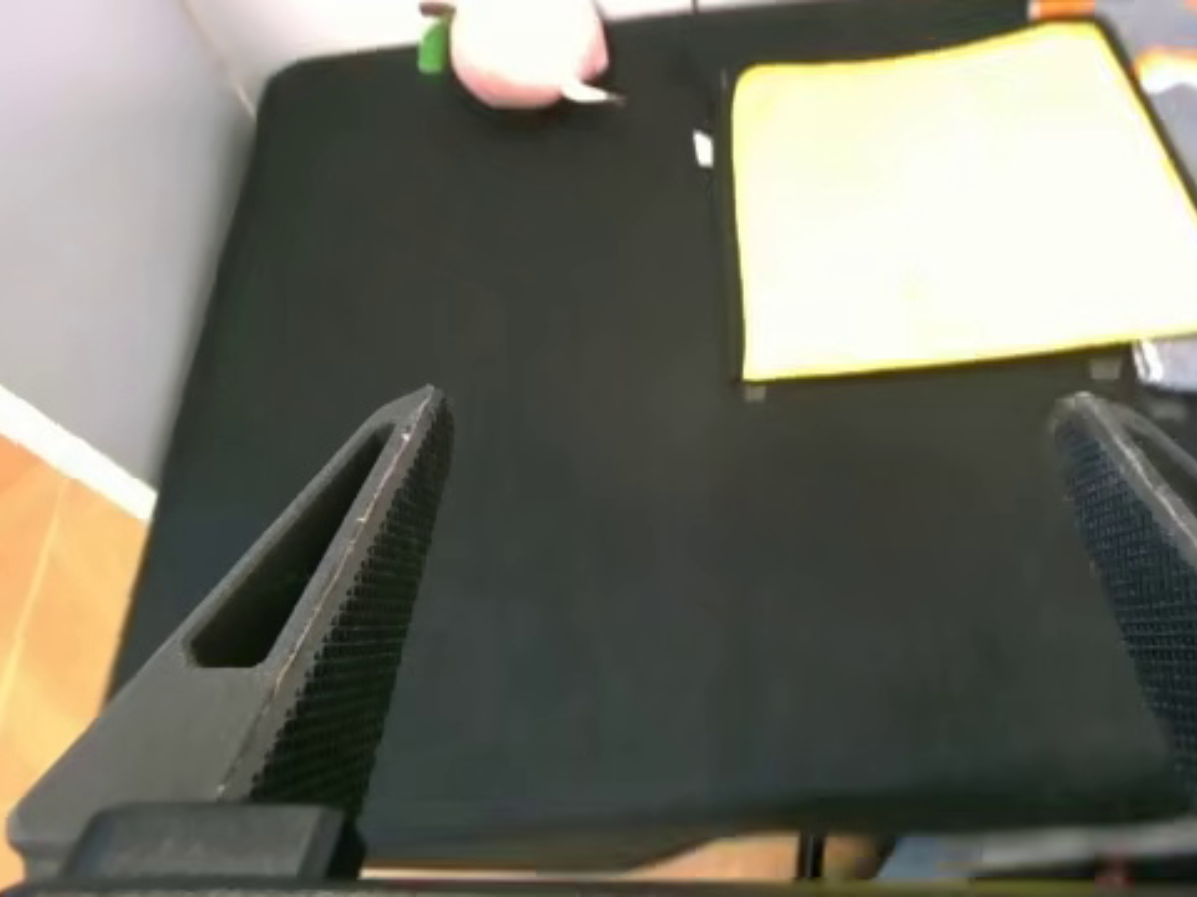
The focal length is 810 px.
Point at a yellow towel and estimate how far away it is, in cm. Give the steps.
Location: (971, 225)
Endpoints: (737, 228), (1175, 171)
Apparent span = sqrt((1175 - 737)**2 + (228 - 171)**2) = 442 px
True span ~ 28.0 cm
Depth = focal length * true span / apparent span = 810 * 28.0 / 442 = 51.3 cm
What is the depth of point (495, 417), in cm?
47.8
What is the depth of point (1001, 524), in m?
0.422
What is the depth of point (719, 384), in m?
0.477
